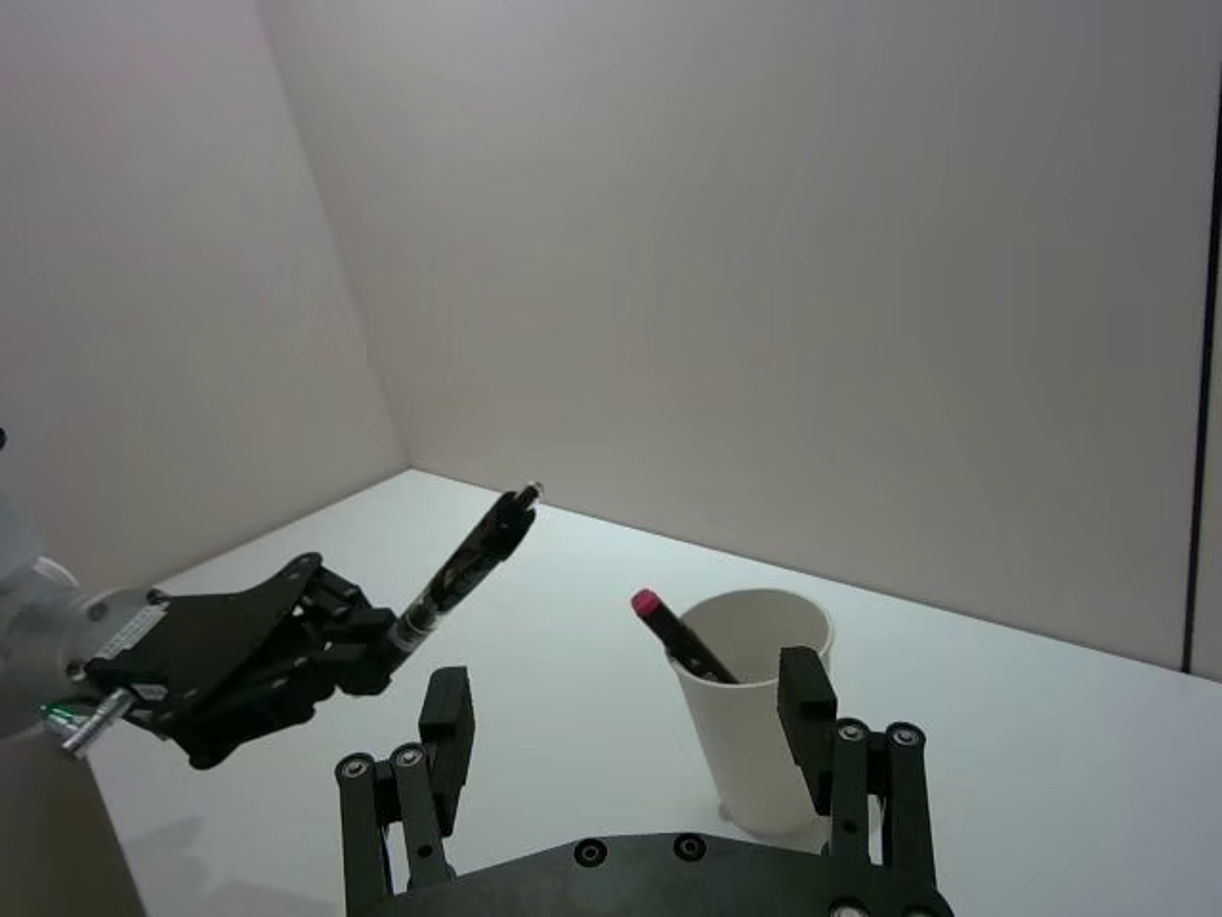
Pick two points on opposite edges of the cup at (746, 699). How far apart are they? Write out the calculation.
True span: about 12.9 cm
Edge pixels: (735, 824), (757, 590)
Span in pixels = sqrt((757 - 735)^2 + (824 - 590)^2) = 235 px
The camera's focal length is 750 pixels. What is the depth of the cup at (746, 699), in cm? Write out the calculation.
Depth = focal length * true span / span in pixels = 750 * 12.9 / 235 = 41.2 cm
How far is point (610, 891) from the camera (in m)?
0.095
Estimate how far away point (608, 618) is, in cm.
64.6
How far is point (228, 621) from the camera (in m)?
0.319
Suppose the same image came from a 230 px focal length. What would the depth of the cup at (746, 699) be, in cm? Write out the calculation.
Depth = focal length * true span / span in pixels = 230 * 12.9 / 235 = 12.6 cm
